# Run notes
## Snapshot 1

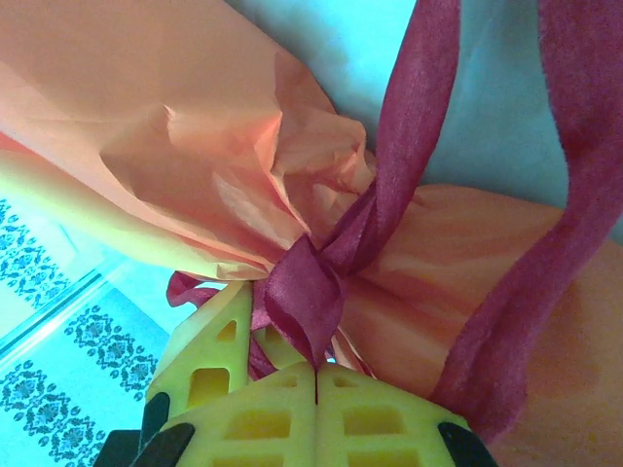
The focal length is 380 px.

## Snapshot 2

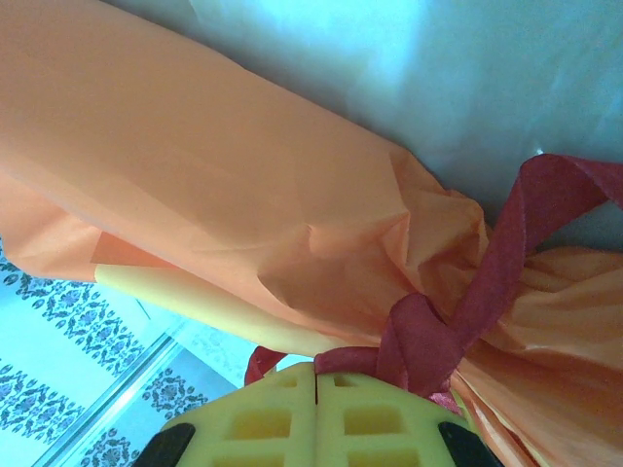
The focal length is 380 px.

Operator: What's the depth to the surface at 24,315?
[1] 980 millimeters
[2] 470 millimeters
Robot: 2
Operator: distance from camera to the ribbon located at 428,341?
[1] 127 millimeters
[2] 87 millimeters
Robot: 2
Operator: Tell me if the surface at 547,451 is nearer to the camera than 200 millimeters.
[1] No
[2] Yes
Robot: 2
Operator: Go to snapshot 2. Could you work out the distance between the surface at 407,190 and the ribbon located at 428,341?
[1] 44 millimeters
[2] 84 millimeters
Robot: 1
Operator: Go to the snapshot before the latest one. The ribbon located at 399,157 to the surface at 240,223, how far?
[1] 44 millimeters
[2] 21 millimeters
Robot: 1
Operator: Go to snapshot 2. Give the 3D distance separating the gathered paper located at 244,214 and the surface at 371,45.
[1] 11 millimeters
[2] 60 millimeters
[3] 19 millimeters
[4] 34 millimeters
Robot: 2
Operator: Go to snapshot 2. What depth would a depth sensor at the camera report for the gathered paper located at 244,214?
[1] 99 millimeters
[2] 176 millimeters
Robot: 1
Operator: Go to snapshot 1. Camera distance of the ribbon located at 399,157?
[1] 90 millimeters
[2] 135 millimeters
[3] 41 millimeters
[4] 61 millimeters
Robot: 1
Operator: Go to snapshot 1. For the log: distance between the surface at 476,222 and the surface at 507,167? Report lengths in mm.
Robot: 16 millimeters
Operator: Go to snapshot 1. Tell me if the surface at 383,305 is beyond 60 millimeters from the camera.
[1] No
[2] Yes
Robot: 2
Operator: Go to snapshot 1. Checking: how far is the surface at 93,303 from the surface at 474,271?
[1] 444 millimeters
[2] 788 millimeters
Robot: 2
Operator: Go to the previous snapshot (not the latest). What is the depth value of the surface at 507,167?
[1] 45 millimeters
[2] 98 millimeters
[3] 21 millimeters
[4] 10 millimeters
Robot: 2
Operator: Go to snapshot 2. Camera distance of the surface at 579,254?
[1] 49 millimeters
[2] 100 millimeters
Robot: 2
